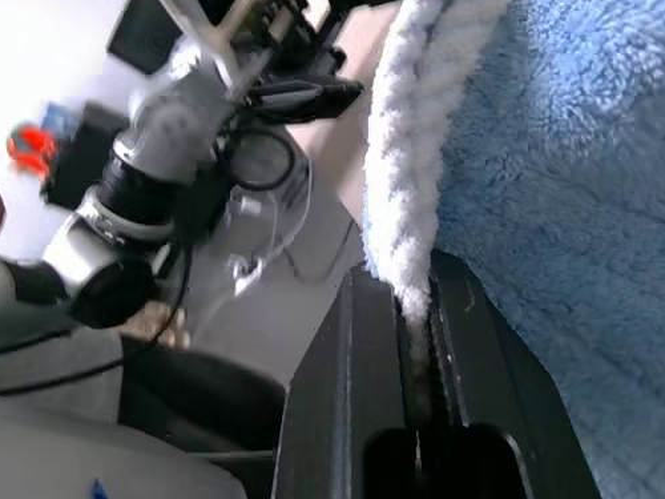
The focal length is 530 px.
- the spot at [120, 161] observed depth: 0.360 m
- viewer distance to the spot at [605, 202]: 0.090 m
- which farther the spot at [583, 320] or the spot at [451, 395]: The spot at [583, 320]
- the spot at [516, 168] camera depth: 0.093 m
